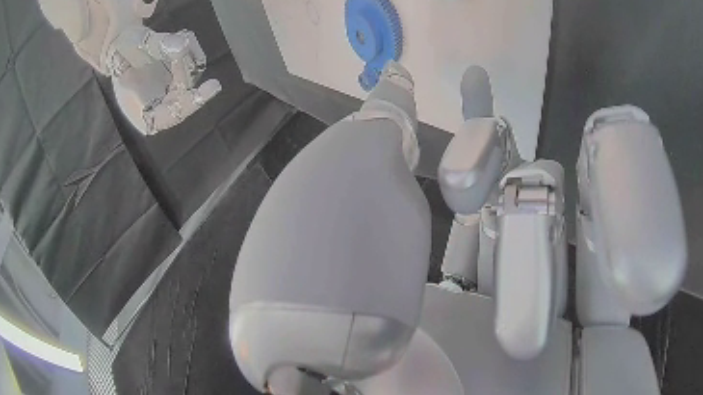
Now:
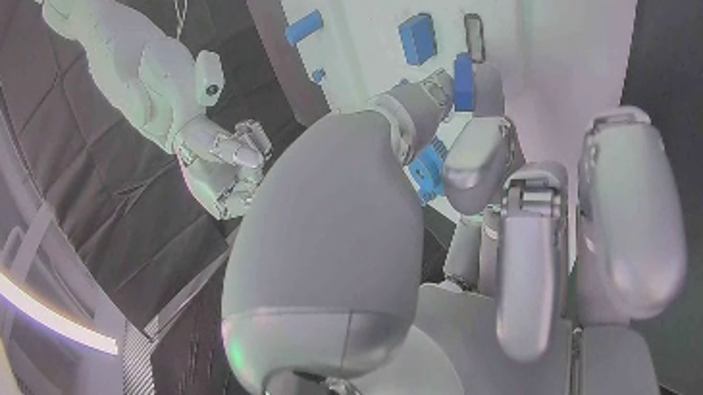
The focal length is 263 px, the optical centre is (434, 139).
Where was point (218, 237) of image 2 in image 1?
[170, 230]
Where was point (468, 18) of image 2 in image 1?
out of view
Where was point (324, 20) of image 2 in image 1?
out of view
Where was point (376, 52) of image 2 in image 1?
out of view
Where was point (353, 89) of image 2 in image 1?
out of view
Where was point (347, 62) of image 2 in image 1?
out of view
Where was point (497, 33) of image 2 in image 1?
out of view
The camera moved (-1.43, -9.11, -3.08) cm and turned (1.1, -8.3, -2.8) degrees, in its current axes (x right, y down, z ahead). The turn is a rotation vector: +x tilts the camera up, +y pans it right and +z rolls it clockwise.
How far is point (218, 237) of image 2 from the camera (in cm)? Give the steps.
Same point in image 1: (170, 230)
Lens distortion: too large to triangulate
Depth by eye ≈ 95.2 cm
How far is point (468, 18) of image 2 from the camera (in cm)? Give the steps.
Same point in image 1: out of view, so can't triangulate
Depth by eye ≈ 13.2 cm
